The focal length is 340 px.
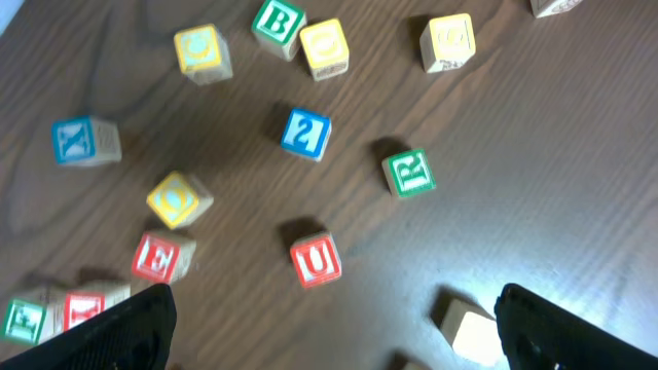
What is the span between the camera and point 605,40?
26.7 cm

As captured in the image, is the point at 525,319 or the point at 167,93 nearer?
the point at 525,319

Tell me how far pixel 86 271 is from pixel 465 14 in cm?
35.6

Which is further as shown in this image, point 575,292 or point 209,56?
point 575,292

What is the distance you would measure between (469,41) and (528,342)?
0.219 meters

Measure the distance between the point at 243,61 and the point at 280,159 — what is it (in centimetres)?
8.6

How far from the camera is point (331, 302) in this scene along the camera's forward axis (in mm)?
268

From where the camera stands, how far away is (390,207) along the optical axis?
0.268m

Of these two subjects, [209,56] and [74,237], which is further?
[74,237]

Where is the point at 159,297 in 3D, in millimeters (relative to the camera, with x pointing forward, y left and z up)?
(88, 46, -30)

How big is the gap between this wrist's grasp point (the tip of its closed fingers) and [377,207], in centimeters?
17.8

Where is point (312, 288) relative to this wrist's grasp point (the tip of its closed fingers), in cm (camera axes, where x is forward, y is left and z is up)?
(17.3, 1.5, -4.9)

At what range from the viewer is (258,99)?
0.271m

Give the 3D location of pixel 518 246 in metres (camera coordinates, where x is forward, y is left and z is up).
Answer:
(0.266, -0.150, -0.048)

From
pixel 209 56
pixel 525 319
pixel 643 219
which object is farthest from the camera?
pixel 643 219

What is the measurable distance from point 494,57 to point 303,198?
19.2 cm

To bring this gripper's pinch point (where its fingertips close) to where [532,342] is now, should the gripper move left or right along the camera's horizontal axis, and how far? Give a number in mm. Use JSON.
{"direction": "right", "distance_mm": 49}

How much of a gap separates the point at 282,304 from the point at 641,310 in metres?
0.286

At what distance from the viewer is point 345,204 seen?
0.882ft

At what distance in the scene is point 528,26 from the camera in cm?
26.8

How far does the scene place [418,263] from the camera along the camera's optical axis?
0.878 feet

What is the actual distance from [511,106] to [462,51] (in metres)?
0.067

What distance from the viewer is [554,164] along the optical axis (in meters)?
0.266

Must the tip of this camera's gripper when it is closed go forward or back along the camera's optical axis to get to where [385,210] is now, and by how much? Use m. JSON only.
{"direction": "forward", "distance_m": 0.173}

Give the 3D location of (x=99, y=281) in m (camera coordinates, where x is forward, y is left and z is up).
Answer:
(0.271, 0.191, -0.078)

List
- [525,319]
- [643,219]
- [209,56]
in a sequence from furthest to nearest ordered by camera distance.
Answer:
1. [643,219]
2. [209,56]
3. [525,319]

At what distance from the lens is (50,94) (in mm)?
273
